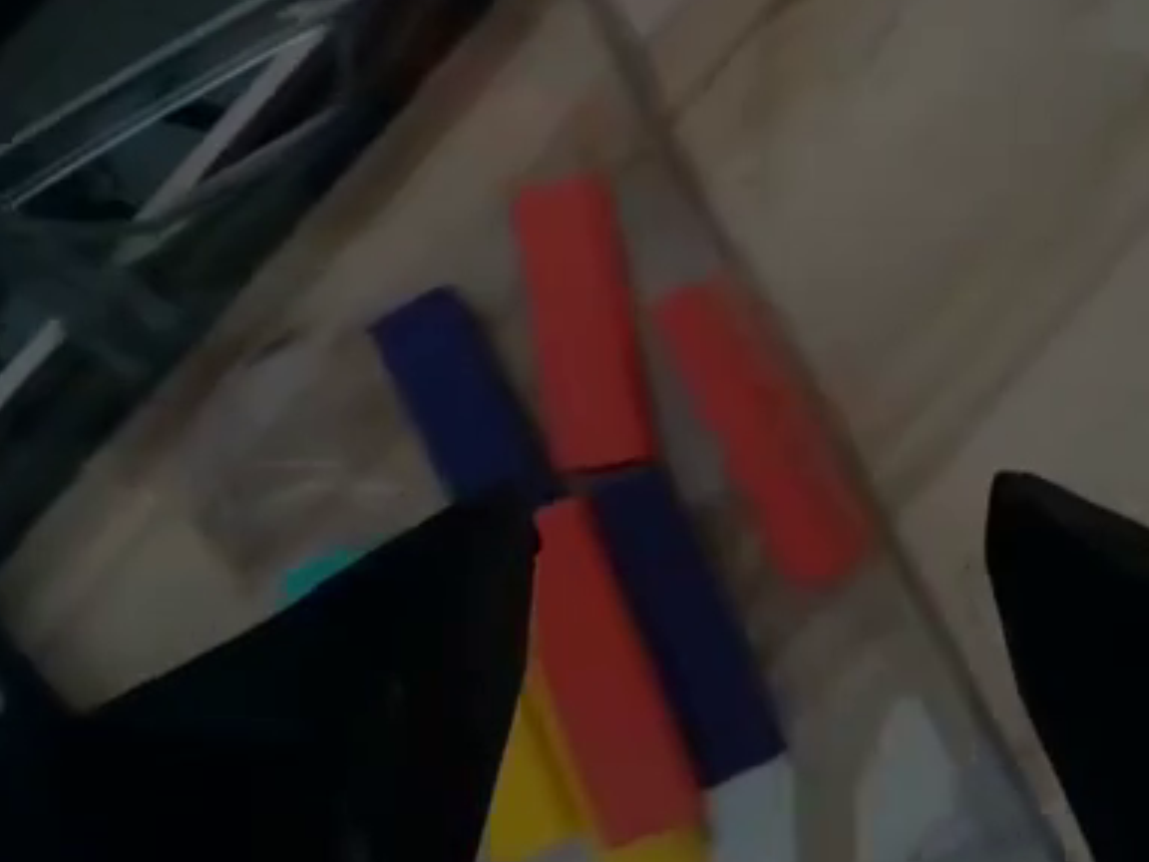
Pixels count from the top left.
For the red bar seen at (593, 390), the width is 0.025 m.
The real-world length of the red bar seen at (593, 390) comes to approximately 0.075 m.
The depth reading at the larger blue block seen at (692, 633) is 0.230 m.
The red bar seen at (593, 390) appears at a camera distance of 0.241 m.
